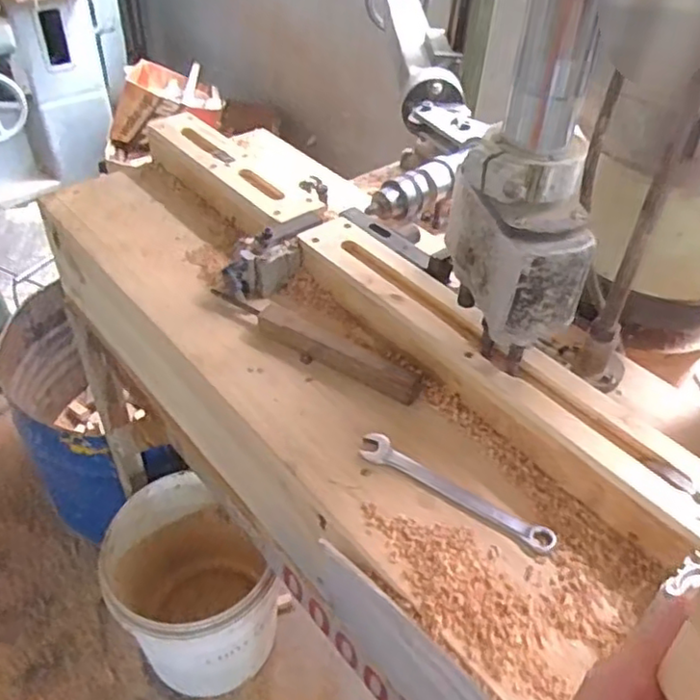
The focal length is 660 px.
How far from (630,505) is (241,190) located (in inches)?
21.48

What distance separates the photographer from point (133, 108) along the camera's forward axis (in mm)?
2272

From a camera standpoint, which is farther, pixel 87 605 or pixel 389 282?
pixel 87 605

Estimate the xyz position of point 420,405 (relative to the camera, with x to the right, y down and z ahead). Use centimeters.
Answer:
(6.6, 5.2, 61.8)

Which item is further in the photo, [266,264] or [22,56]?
[22,56]

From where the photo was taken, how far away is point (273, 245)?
0.711 metres

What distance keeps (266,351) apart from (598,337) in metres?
0.328

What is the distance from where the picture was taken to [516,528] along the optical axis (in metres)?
0.534

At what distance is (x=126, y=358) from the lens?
85.3cm

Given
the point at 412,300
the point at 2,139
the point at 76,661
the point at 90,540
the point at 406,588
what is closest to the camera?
the point at 406,588

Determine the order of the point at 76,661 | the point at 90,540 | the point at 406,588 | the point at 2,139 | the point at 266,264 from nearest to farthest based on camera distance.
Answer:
the point at 406,588
the point at 266,264
the point at 76,661
the point at 90,540
the point at 2,139

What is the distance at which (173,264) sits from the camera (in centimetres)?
75.7

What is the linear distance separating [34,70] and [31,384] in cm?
147.0

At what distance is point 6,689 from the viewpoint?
1.279m

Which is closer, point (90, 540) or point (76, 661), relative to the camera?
point (76, 661)

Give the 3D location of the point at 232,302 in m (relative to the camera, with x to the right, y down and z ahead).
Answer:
(-0.128, -0.052, 0.721)

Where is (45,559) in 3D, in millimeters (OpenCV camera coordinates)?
(-670, 462, 1477)

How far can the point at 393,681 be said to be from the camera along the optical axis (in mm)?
579

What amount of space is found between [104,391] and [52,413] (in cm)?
68.1

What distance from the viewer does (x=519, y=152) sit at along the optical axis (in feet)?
1.478

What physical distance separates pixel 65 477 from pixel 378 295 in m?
0.994

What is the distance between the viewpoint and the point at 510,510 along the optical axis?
21.45 inches

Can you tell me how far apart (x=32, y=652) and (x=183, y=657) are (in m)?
0.388
